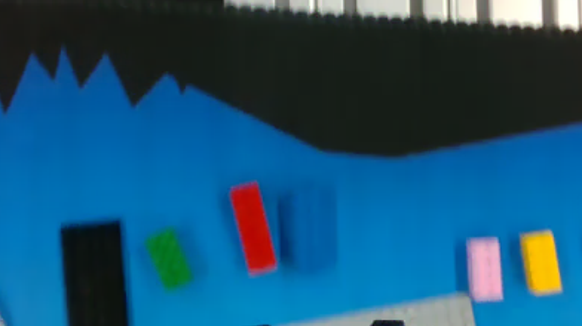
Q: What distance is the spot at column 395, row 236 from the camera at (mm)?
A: 391 millimeters
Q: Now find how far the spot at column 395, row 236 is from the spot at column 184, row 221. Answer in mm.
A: 122 millimeters
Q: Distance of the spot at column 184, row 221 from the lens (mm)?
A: 388 millimeters
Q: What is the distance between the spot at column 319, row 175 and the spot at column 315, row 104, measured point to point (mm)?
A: 42 millimeters
